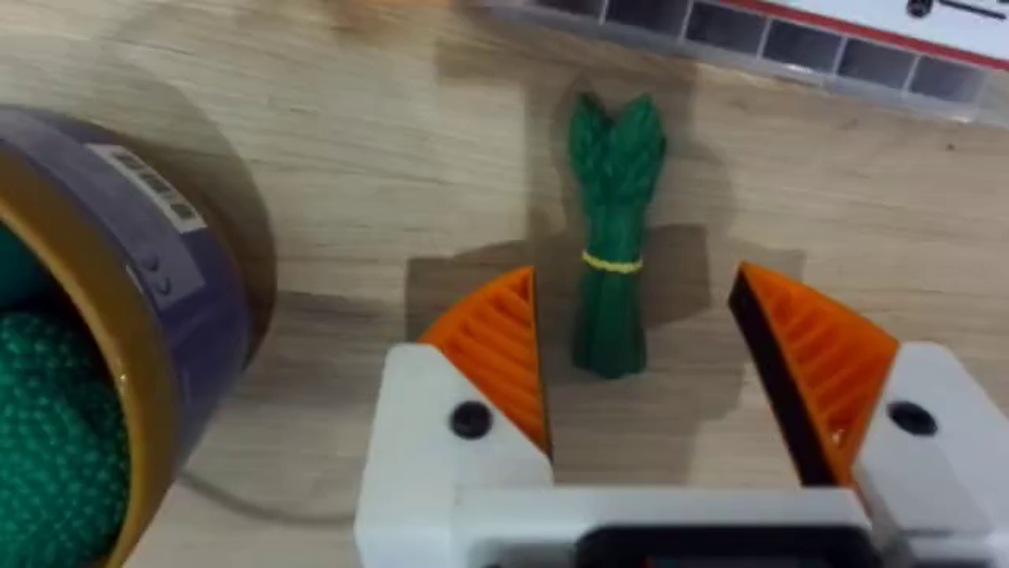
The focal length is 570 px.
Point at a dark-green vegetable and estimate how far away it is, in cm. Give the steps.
Location: (614, 254)
Edge pixels: (616, 111), (616, 377)
Size in pixels = 377 - 111 = 266 px
True size: about 8.9 cm
Distance from the camera = focal length * true size / size in pixels = 570 * 8.9 / 266 = 19.1 cm
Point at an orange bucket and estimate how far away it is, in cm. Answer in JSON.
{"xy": [144, 269], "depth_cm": 12.4}
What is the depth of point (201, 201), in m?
0.175
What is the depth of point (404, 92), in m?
0.183
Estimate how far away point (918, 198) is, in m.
0.204
